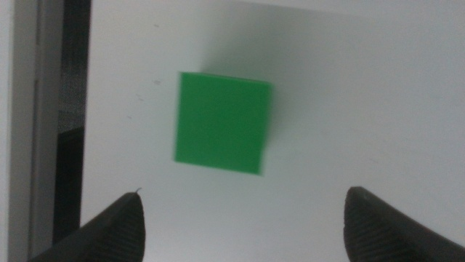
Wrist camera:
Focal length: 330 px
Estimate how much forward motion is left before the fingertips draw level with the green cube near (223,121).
approximately 0.073 m
